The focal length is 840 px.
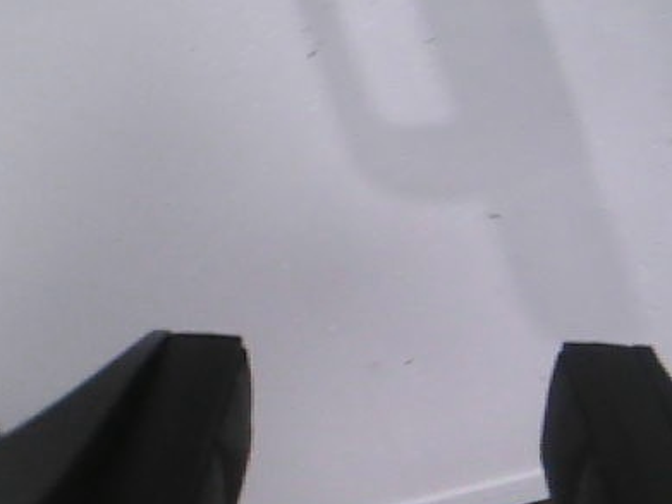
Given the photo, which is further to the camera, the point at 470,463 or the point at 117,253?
the point at 117,253

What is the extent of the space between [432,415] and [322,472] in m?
0.046

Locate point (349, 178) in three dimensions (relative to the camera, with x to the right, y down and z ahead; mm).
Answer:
(5, -26, 300)

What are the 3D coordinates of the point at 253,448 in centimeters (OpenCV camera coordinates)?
(-3.0, 7.1, 31.5)

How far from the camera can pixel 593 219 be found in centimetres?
27.1

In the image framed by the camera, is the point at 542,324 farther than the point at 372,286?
No

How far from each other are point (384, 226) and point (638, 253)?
8.6cm

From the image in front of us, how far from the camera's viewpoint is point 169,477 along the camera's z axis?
0.088 metres

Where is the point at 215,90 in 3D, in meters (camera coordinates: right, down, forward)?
(-0.045, -0.061, 0.317)

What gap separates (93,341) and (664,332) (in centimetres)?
21.1

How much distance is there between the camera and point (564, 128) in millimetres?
273

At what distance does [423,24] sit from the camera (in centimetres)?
28.9

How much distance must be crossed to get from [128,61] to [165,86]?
20 millimetres

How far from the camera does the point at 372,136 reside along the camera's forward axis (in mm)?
297

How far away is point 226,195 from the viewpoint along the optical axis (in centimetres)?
31.7

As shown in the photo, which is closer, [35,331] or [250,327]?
[250,327]

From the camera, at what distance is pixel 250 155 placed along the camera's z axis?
12.33 inches

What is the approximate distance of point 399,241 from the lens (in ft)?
0.965

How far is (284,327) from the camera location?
1.016 ft

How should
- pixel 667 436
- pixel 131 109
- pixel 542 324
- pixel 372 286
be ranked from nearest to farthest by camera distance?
pixel 667 436, pixel 542 324, pixel 372 286, pixel 131 109

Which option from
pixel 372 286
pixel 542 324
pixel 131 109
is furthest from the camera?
pixel 131 109

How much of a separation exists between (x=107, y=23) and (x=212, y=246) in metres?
0.098

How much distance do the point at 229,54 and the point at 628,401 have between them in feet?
0.809
